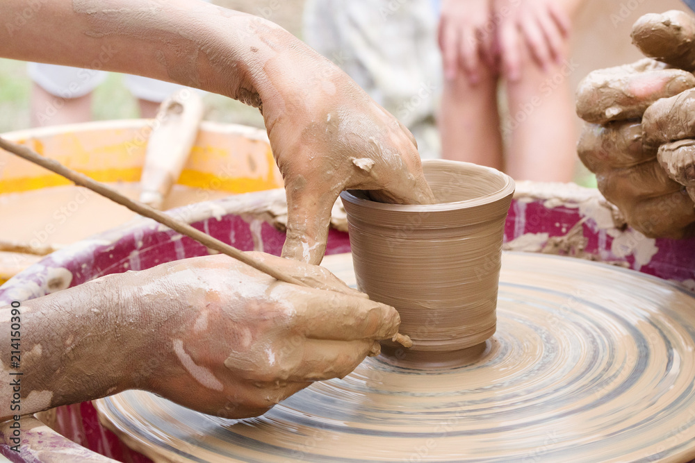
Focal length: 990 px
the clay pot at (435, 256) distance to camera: 0.440 m
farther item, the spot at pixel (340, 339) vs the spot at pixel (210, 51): the spot at pixel (210, 51)
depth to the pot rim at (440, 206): 0.433 m
